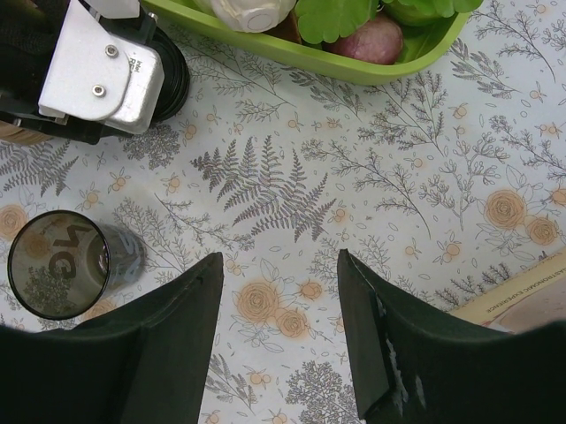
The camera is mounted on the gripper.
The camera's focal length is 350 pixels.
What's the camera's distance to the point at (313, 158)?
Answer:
0.362 metres.
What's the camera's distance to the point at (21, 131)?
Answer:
0.315 metres.
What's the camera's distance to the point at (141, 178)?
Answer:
0.375 metres.
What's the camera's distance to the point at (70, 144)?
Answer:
0.384 metres.
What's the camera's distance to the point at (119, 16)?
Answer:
0.162 metres.
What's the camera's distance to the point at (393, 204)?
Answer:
0.352 metres.
